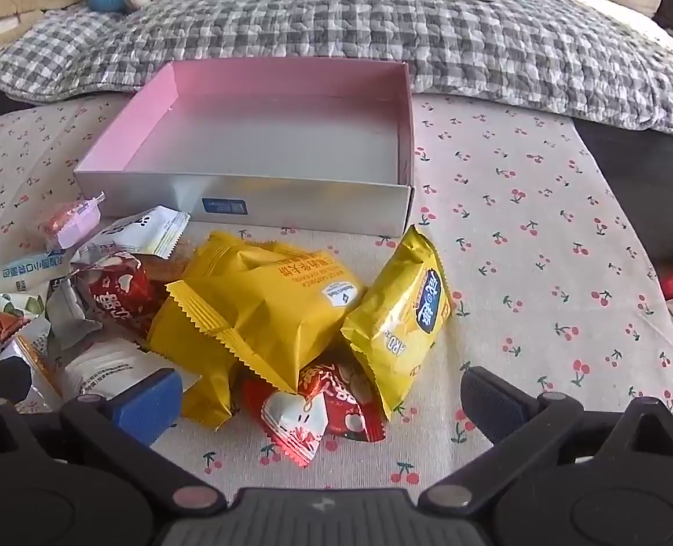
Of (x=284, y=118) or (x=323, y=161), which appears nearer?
(x=323, y=161)

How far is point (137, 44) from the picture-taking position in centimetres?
44.3

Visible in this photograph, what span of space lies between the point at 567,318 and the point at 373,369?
0.147 metres

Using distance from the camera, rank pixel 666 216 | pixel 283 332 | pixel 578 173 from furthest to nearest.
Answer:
pixel 666 216
pixel 578 173
pixel 283 332

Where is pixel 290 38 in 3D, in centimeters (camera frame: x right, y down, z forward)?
(-4.9, -25.8, 42.3)

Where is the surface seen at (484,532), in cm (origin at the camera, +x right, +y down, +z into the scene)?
(2.1, 3.5, 4.9)

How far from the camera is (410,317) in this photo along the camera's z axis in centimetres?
20.6

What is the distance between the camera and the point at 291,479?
0.194 meters

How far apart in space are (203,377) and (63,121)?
43.2cm

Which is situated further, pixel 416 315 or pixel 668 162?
pixel 668 162

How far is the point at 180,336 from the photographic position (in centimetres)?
19.8

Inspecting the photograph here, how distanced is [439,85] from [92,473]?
0.441m

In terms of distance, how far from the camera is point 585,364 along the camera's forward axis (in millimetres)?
232

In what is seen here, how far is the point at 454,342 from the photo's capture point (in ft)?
0.801

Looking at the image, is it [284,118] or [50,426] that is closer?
[50,426]

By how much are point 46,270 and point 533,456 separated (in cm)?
31.7

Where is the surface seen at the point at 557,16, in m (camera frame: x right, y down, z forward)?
(0.300, -0.343, 0.447)

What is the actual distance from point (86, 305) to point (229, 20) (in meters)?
0.377

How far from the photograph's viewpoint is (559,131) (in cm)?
39.8

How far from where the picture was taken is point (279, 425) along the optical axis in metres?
0.182

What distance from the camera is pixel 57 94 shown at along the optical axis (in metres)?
0.443

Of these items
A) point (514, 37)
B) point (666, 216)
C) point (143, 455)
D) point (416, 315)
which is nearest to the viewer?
point (143, 455)

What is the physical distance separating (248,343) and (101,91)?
0.451m
